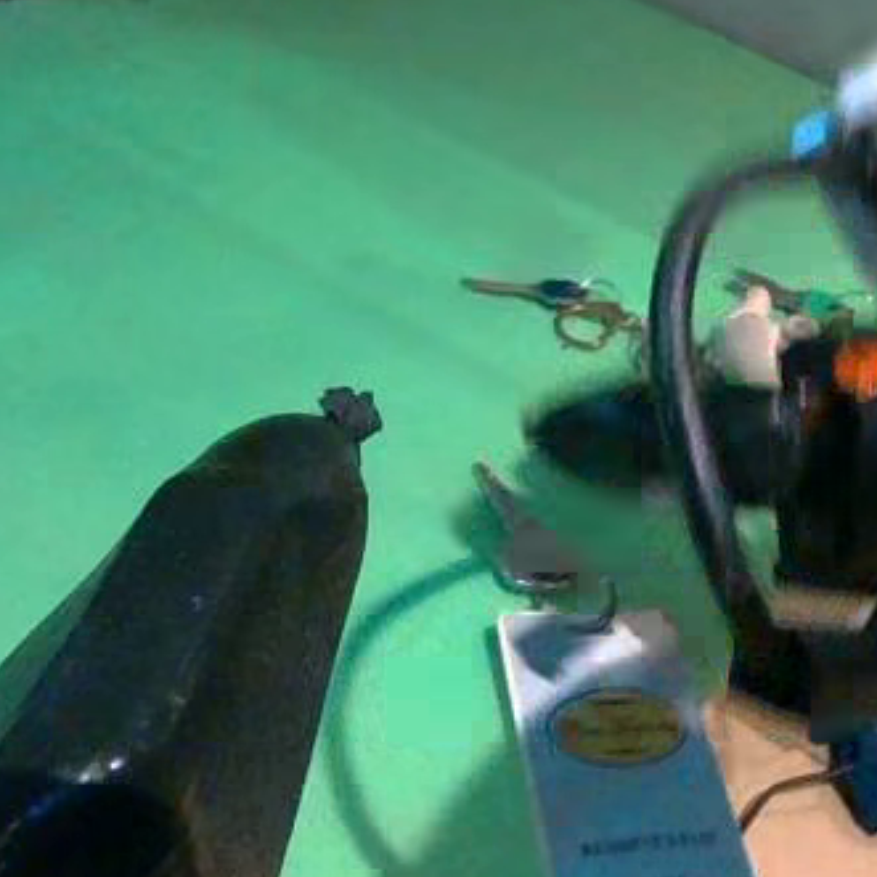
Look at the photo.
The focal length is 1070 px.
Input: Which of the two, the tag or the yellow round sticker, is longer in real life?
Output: tag
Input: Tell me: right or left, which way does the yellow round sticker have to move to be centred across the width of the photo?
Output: left
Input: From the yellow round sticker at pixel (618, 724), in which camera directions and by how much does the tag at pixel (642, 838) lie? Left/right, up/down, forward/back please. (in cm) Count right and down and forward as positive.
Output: +0.5, +2.0, -1.9
